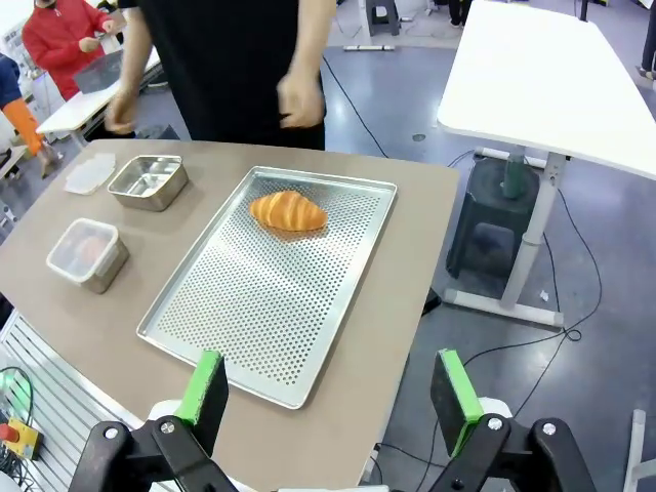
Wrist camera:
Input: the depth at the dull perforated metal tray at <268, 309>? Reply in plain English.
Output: Roughly 53.3 centimetres.
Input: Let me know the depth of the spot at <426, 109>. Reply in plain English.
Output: I'd say 234.9 centimetres.
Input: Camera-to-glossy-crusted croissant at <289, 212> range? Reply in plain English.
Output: Roughly 59.2 centimetres from the viewpoint.
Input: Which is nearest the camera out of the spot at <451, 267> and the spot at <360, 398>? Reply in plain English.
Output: The spot at <360, 398> is nearer the lens.
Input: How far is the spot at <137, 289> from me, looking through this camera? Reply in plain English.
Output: The camera is 60.5 centimetres from the spot at <137, 289>.
